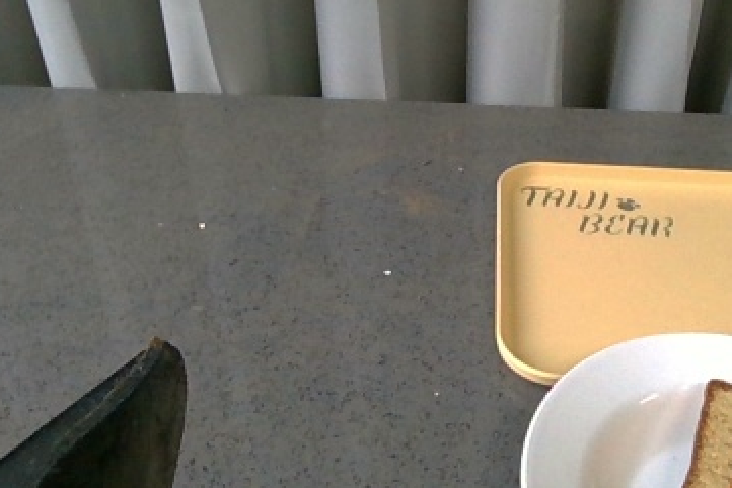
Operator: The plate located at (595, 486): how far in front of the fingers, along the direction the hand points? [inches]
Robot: 6.8
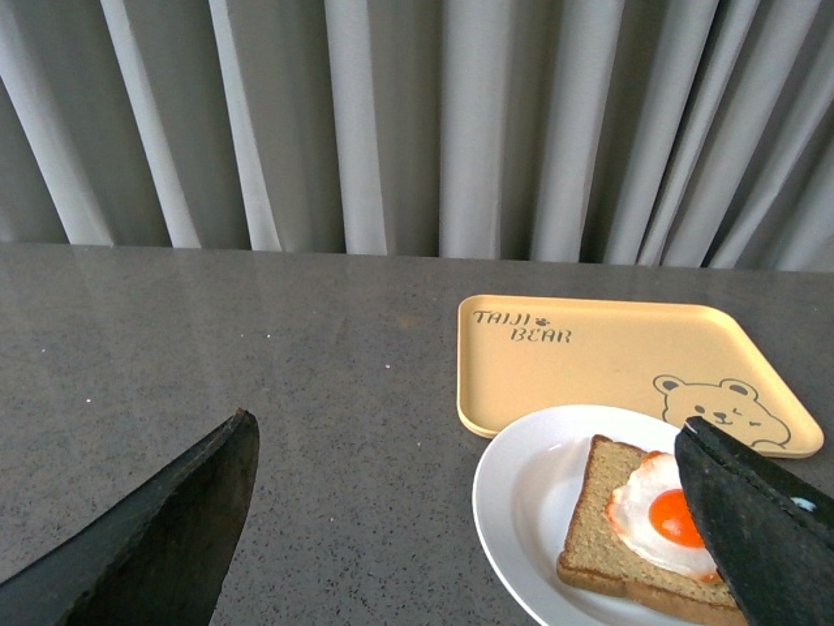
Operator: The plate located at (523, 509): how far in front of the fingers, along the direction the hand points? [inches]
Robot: 6.7
